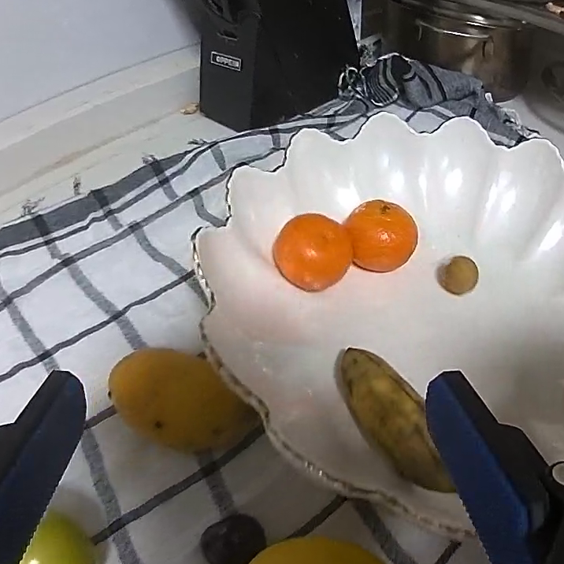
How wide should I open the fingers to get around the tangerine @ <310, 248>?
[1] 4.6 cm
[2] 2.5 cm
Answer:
1
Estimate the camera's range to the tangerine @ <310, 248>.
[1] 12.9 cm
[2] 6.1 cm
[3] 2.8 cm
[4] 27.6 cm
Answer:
4
